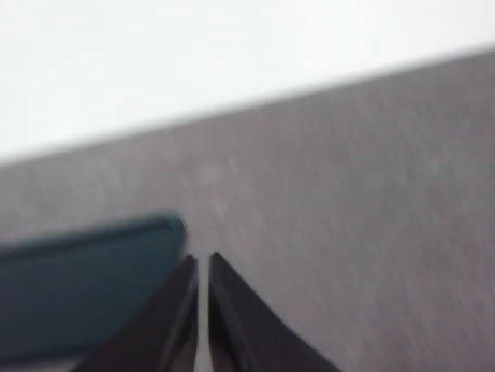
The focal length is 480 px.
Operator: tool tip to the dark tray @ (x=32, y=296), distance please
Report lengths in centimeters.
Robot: Estimated at 36.1 centimeters.
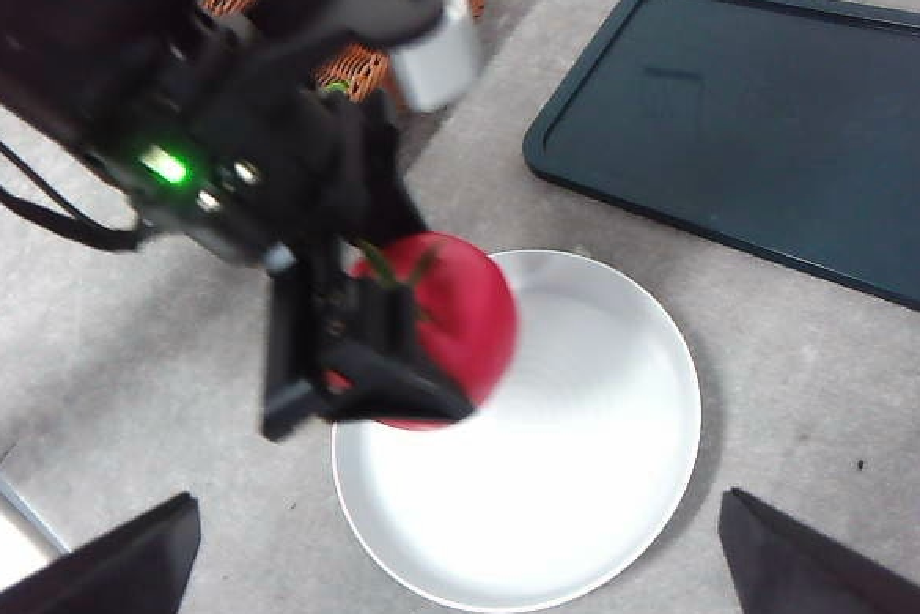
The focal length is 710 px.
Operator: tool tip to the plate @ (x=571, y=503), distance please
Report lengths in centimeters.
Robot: Estimated at 22.1 centimeters.
